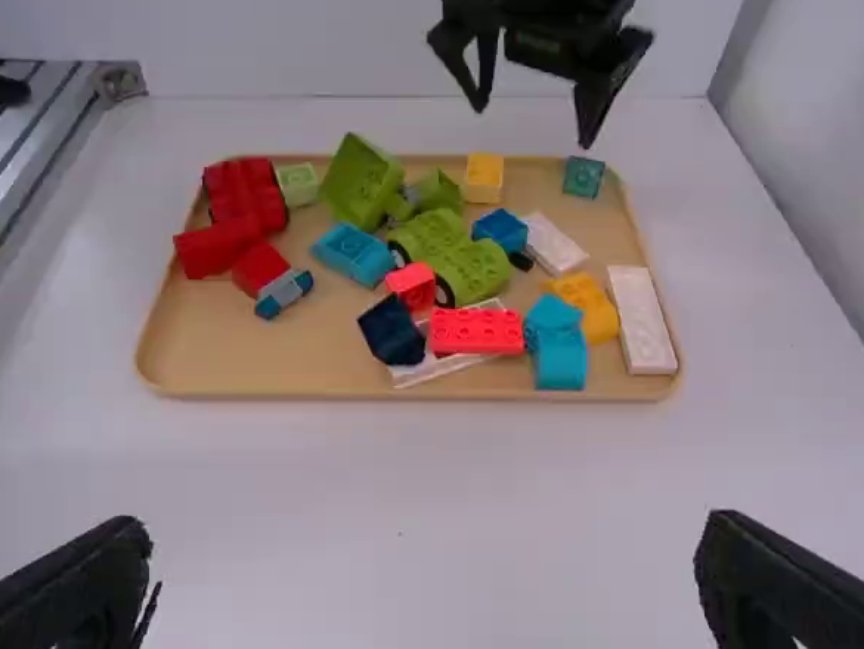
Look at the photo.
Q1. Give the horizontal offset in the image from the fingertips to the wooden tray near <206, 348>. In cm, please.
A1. 15.6 centimeters left

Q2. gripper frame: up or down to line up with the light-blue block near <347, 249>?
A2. down

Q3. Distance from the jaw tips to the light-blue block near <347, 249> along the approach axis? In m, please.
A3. roughly 0.365 meters

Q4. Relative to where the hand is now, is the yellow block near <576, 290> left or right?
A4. right

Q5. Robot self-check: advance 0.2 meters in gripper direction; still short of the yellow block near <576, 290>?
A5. yep

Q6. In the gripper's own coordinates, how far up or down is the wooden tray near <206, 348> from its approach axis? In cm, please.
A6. 11.6 centimeters down

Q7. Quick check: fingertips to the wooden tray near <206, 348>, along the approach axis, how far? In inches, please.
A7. roughly 11.6 inches

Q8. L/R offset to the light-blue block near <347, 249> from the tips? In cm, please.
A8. 6.1 centimeters left

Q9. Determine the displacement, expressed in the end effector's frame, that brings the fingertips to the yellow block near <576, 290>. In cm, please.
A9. 11.1 centimeters right, 8.5 centimeters down, 32.9 centimeters forward

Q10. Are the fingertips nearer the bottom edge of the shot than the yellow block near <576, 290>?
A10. yep

